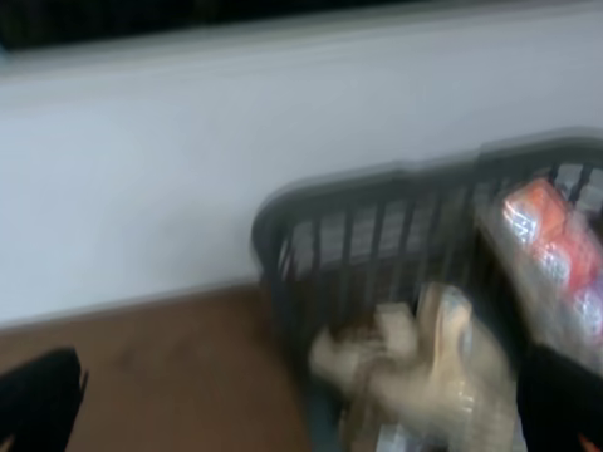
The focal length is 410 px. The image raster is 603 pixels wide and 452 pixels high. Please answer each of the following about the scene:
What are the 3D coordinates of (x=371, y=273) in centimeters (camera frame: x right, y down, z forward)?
(8.3, 5.7, 50.2)

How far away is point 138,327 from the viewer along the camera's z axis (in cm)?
60.6

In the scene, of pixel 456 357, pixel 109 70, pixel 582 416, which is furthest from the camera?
pixel 456 357

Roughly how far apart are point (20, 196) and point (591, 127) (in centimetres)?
77.7

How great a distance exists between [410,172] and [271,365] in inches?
12.83

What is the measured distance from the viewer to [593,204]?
48.9cm

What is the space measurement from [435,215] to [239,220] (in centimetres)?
25.8

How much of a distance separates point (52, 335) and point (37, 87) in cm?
39.0

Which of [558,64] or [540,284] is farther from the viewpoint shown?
[558,64]

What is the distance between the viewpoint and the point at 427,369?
45.9 centimetres

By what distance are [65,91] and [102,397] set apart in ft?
1.29

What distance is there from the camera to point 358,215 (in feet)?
1.41

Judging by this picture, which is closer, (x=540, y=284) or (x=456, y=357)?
(x=540, y=284)

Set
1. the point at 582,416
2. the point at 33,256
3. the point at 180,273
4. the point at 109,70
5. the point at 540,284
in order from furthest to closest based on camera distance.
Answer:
the point at 180,273 → the point at 33,256 → the point at 540,284 → the point at 109,70 → the point at 582,416

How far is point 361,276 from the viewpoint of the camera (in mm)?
499

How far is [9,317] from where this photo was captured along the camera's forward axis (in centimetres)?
59.0

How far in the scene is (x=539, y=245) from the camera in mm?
420

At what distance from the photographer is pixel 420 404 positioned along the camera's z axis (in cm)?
44.9

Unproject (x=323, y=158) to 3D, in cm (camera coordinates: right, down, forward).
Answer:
(2.7, -8.6, 53.0)

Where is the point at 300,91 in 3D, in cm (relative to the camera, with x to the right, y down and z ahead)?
(-0.2, -15.0, 45.4)

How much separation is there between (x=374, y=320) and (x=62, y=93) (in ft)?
1.47

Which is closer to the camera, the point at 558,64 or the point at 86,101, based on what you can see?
the point at 86,101

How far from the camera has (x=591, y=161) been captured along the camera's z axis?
471 mm
